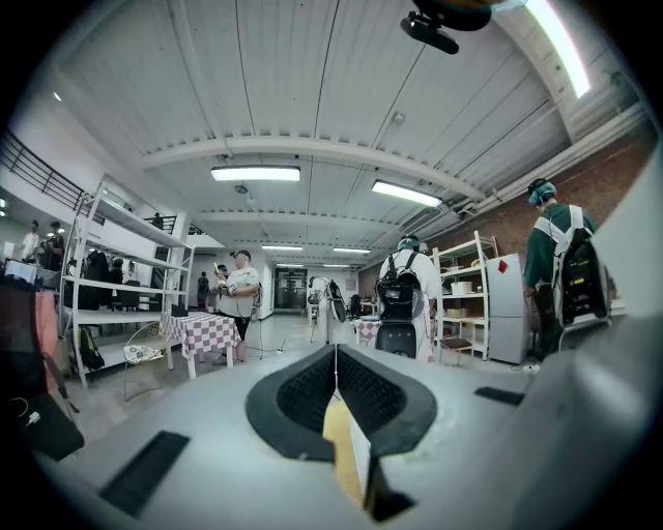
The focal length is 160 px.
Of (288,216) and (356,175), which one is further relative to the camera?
(288,216)

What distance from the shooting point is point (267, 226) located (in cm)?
388.9

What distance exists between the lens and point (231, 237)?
435.0 cm

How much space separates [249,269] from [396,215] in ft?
11.06

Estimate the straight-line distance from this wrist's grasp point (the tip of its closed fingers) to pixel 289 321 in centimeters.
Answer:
524.3

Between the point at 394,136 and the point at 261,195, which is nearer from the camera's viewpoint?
the point at 394,136

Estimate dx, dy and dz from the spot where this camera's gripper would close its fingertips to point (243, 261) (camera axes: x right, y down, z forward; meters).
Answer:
(-1.206, -0.131, 1.827)

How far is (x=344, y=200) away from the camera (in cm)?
299.5

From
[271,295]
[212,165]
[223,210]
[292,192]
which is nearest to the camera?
[212,165]

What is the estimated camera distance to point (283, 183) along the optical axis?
2.44 m

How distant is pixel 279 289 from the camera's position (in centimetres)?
530.2

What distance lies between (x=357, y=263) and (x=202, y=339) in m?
4.64

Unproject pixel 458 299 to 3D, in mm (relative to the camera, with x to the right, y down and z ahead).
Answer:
(2748, 712, 2794)

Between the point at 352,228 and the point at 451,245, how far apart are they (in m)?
2.55

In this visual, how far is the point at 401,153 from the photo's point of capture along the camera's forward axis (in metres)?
1.77

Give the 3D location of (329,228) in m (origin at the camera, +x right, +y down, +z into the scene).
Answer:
(-0.063, -1.065, 4.155)

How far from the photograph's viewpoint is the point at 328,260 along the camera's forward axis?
524.4cm

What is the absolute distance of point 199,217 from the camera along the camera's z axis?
2.94 meters

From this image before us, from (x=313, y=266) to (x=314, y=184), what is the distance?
10.564 ft

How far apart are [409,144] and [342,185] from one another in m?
1.29

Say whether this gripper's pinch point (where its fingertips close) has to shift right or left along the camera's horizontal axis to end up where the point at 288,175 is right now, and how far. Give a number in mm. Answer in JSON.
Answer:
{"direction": "left", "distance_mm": 573}

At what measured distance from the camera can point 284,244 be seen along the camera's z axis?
4670 mm

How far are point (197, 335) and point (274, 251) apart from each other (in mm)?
4165

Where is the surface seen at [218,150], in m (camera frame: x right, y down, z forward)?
(-1.395, -1.429, 1.365)

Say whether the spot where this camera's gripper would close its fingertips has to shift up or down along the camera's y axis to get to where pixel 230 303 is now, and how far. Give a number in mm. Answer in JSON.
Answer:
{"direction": "down", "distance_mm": 406}

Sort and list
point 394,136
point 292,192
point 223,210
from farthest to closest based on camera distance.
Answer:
point 223,210 > point 292,192 > point 394,136
